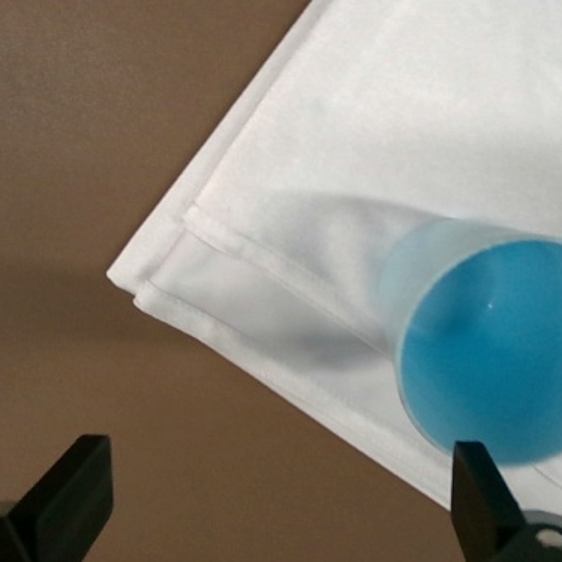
### If this picture were projected onto a translucent screen, which side would the white cloth at (559, 60) be on for someone watching from behind it: right or left?
A: left
B: right
A

### If the photo were flipped vertically, which side would the white cloth at (559, 60) be on, left or right?
A: right
B: left
A

